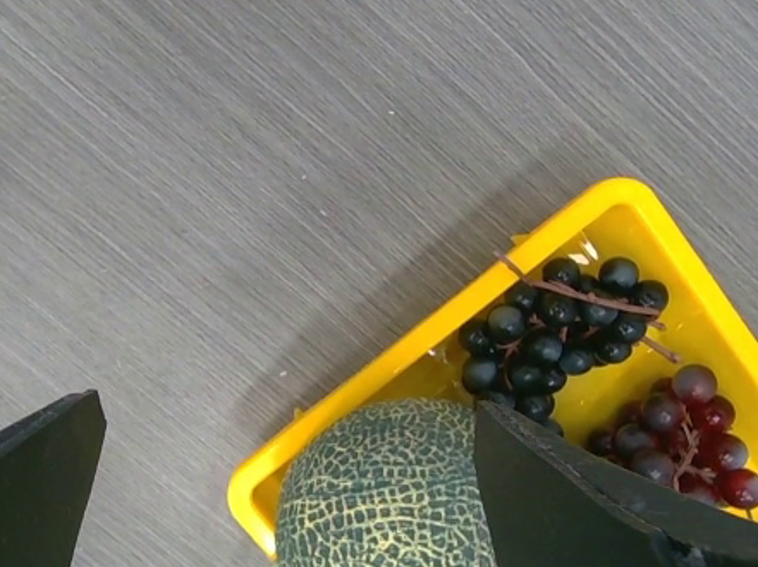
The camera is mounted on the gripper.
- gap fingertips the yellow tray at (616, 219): 24.3 cm
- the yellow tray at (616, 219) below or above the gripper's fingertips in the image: above
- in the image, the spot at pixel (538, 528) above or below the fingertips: below
